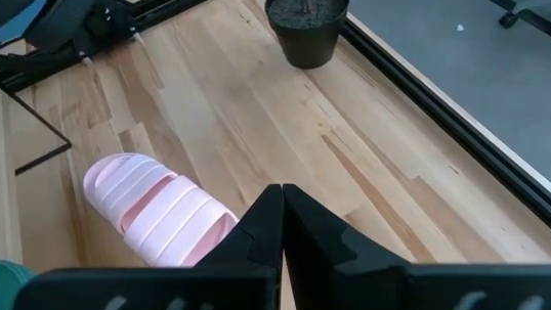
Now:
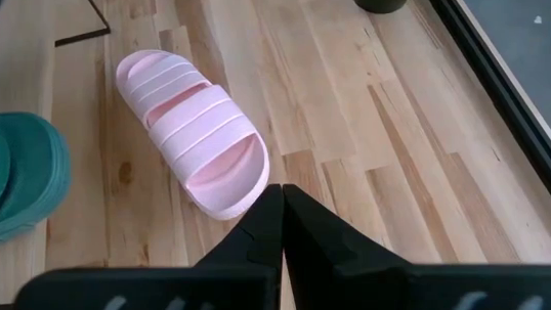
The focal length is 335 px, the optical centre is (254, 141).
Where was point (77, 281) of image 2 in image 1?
on the gripper
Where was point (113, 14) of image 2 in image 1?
[71, 128]
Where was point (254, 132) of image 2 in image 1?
[226, 211]
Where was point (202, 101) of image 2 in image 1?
[171, 194]
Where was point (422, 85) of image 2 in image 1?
[369, 122]
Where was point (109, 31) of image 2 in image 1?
[70, 145]
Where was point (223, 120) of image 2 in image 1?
[194, 207]
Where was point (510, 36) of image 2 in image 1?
[441, 47]
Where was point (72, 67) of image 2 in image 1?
[39, 189]
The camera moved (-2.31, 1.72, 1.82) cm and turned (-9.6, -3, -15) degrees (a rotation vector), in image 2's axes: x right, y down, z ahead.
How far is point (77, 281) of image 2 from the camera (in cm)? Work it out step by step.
In image 1: it moves with the camera, so can't triangulate
Depth by eye: about 3.5 cm
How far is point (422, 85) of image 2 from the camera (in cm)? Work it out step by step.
In image 1: (369, 122)
Lens distortion: small
Corrected for the turn = (369, 122) rotated by (9.6, 3, 15) degrees = (399, 99)
Shift in x = 399 - 422 = -23 px
Pixels from centre = 399 - 254 = 145 px
Depth = (focal length * move right - pixels from centre * move ahead) / shift = (335 * (-2.31) - 145 * 1.82) / (-23) = (-773.85 - 263.9) / (-23) = -1037.75 / (-23) = 45.1 cm
